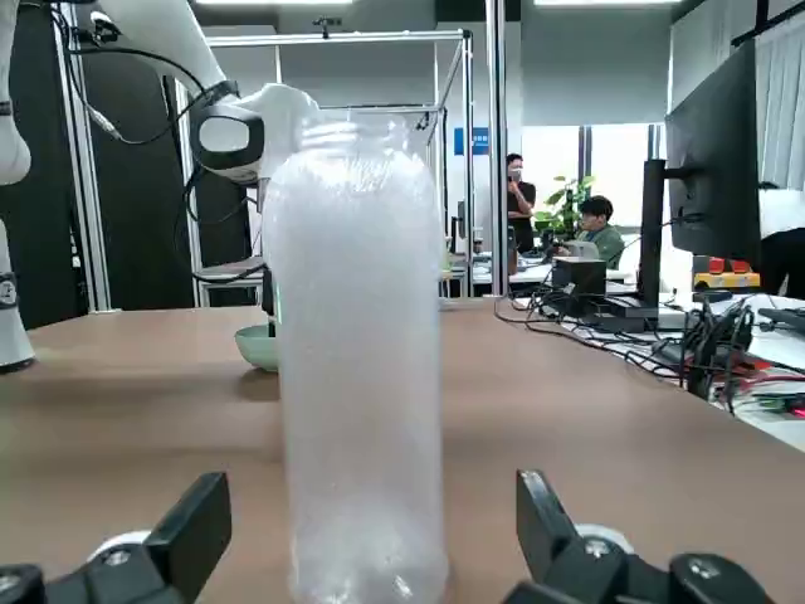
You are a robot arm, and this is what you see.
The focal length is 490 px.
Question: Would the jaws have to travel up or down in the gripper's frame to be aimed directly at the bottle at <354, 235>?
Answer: up

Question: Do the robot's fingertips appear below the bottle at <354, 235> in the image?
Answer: yes

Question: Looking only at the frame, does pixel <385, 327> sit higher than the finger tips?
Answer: yes

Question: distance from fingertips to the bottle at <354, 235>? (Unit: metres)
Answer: roughly 0.099 metres

